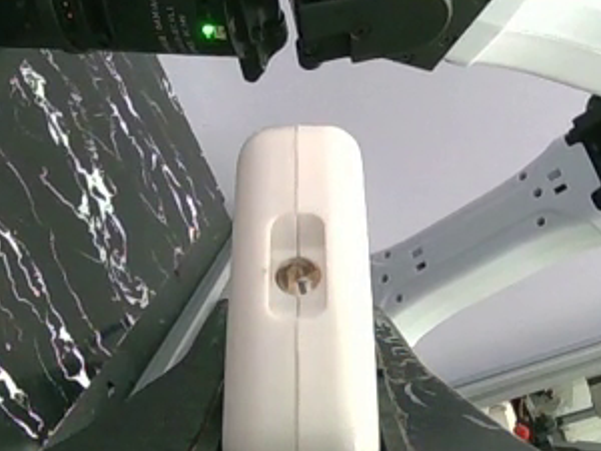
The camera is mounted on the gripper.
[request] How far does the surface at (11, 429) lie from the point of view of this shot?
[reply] 39.7 centimetres
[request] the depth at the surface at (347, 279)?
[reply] 8.9 centimetres
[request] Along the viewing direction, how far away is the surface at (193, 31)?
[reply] 28.3 centimetres
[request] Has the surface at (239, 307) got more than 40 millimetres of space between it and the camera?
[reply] yes
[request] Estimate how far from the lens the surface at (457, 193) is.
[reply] 86.1 centimetres
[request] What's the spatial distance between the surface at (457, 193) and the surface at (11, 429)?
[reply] 58.1 centimetres
